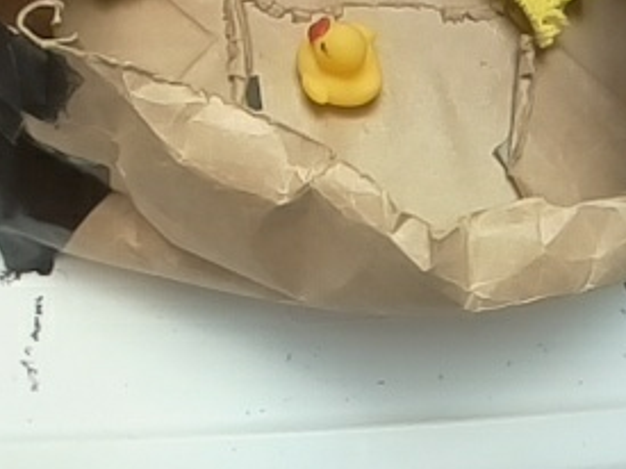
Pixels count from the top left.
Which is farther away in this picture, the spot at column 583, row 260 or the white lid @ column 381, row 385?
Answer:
the white lid @ column 381, row 385
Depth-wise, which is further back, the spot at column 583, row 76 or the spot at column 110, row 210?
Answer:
the spot at column 583, row 76
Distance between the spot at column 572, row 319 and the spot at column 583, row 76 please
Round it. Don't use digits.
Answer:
nine centimetres
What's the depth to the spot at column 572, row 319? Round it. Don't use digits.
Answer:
twenty-eight centimetres
